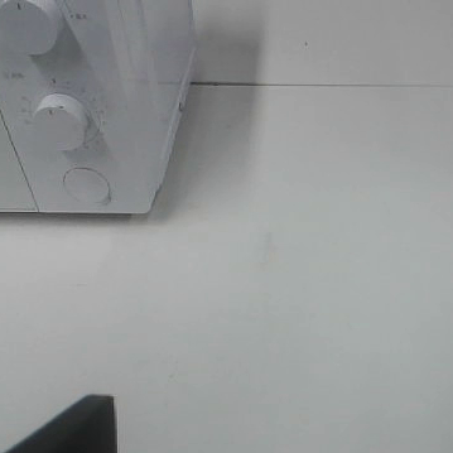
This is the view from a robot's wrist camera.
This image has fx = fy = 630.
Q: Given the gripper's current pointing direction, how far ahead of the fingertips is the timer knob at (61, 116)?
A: 35.6 cm
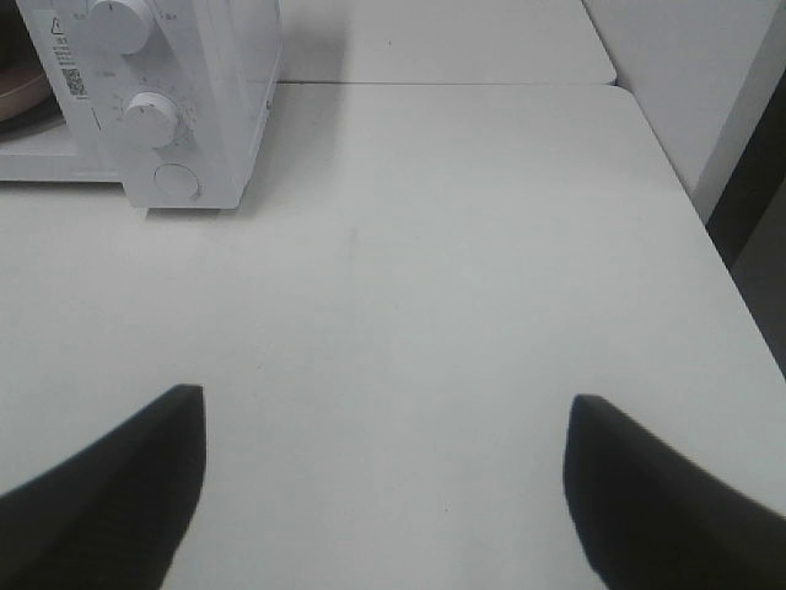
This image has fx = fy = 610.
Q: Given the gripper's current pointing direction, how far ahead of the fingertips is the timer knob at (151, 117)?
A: 35.7 cm
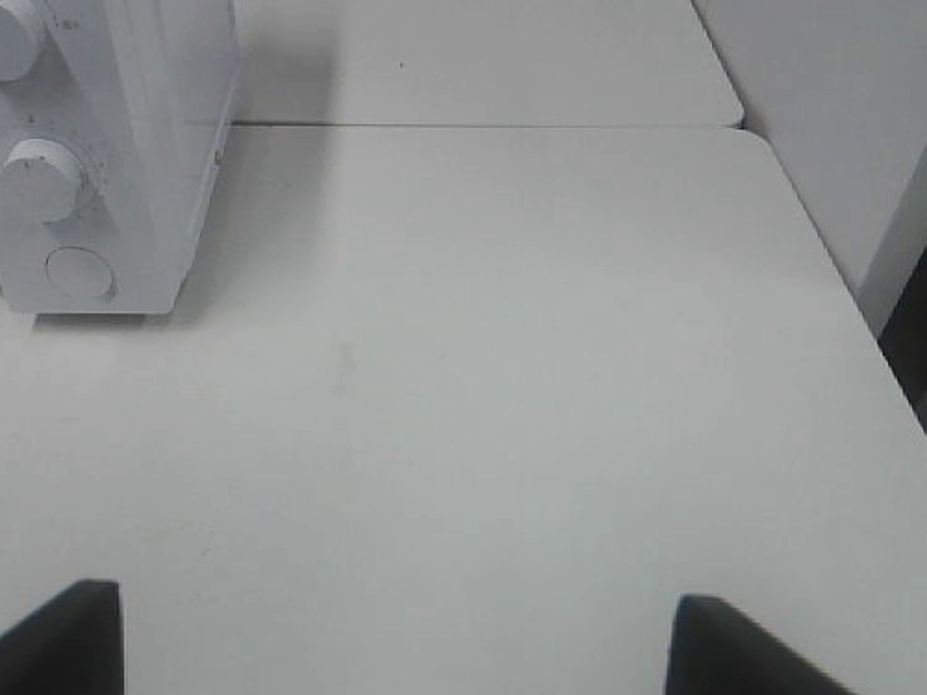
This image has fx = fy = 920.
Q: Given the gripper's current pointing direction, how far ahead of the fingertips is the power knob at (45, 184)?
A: 35.8 cm
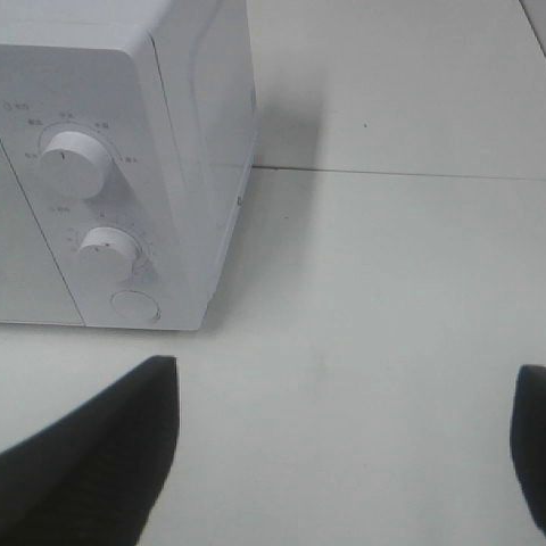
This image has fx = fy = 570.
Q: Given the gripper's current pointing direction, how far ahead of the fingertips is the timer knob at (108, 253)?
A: 25.3 cm
